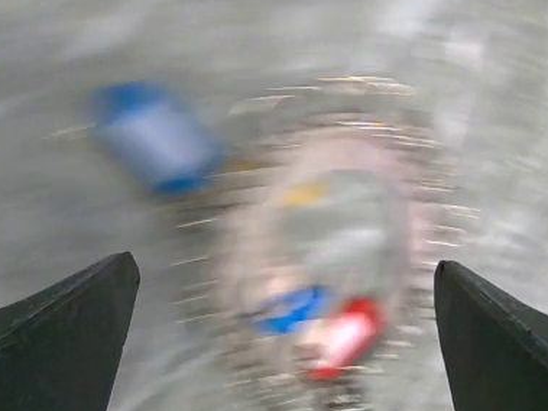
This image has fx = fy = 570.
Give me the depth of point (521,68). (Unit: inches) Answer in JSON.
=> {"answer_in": 12.6}
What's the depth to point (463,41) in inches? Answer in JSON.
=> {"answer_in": 11.5}
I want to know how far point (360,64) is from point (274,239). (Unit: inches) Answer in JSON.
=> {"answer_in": 3.6}
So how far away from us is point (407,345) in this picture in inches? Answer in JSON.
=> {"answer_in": 12.8}
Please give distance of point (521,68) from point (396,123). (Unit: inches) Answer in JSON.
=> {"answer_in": 3.9}
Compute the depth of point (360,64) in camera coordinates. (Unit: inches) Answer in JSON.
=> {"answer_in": 10.3}
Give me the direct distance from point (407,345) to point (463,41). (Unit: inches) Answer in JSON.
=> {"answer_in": 6.8}
